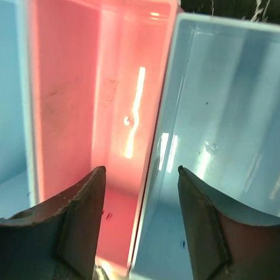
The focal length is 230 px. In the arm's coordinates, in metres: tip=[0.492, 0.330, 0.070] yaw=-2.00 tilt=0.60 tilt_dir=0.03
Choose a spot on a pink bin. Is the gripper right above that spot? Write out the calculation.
Pink bin: at (70, 105)
Where the gripper would land: (157, 147)
Offset right in the picture ~ -0.052 m
Offset up in the picture ~ 0.040 m
Picture right, in the arm's axes = (cos(yaw), sin(yaw)) = (cos(-2.00), sin(-2.00)) = (-0.416, -0.909)
Picture up, in the arm's axes = (-sin(yaw), cos(yaw)) = (0.909, -0.416)
Move = offset right * picture right + offset up * picture up = -0.052 * (-0.416, -0.909) + 0.040 * (0.909, -0.416) = (0.058, 0.031) m
Goal = tip + move = (0.492, 0.330) + (0.058, 0.031) = (0.550, 0.361) m
Distance to move = sqrt(0.058**2 + 0.031**2) = 0.066 m
Lined up (within 0.02 m)? 0.066 >= 0.02, so no
